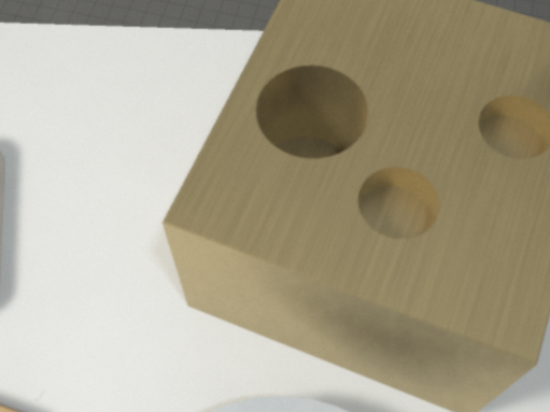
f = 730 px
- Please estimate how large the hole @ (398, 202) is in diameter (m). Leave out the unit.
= 0.026
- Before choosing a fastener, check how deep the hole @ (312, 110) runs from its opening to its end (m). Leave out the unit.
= 0.046
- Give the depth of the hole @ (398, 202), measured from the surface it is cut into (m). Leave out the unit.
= 0.013
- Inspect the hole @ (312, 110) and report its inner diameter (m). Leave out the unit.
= 0.039
